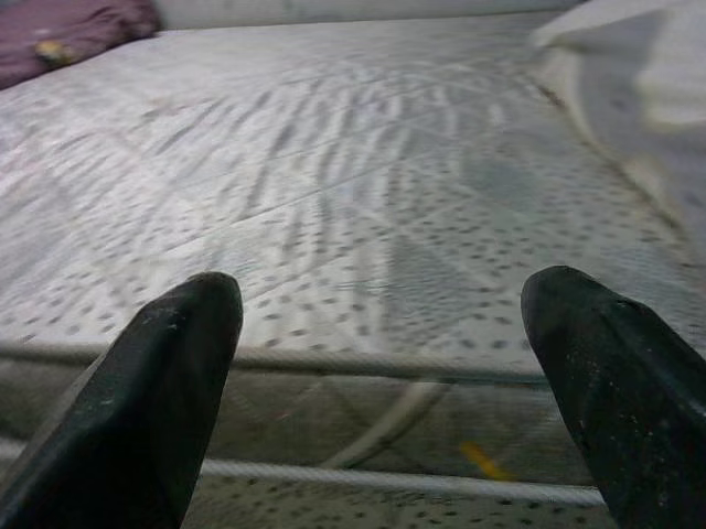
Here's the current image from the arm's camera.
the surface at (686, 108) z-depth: 32 cm.
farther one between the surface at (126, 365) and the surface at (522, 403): The surface at (522, 403).
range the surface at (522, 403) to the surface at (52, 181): 52 cm.
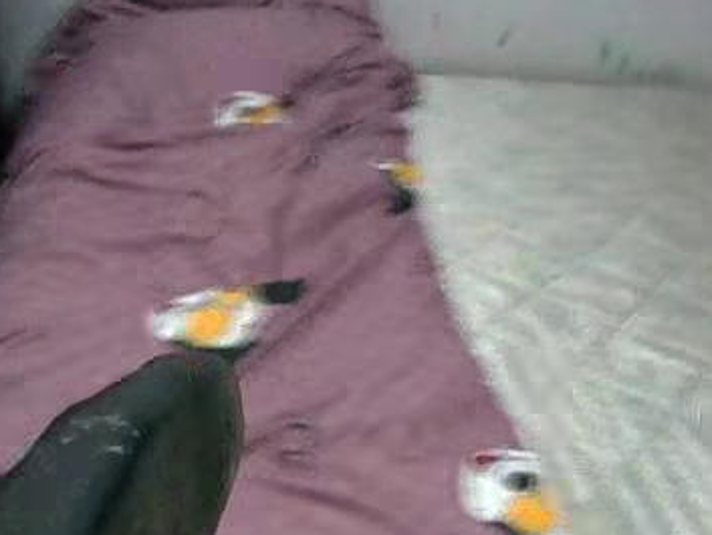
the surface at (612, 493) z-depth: 59 cm.
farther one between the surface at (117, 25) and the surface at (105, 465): The surface at (117, 25).
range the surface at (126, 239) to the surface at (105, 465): 77 cm.
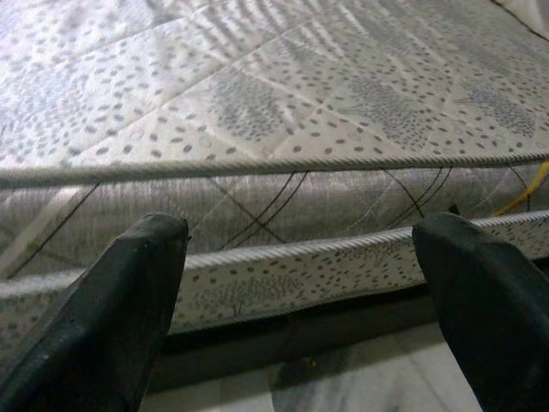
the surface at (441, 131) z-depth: 34 cm.
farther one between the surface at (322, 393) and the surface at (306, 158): The surface at (322, 393).
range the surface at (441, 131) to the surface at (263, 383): 45 cm.
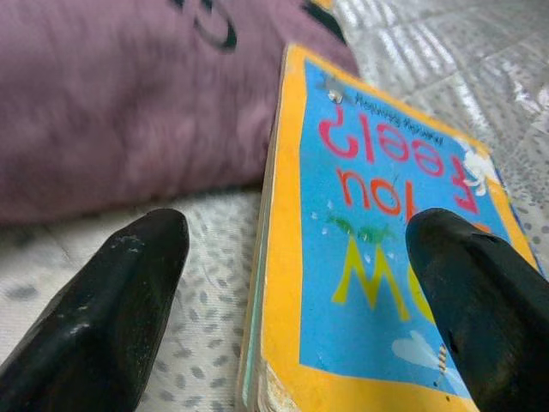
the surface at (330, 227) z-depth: 13 cm.
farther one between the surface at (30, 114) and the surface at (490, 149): The surface at (490, 149).
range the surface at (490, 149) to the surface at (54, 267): 31 cm.
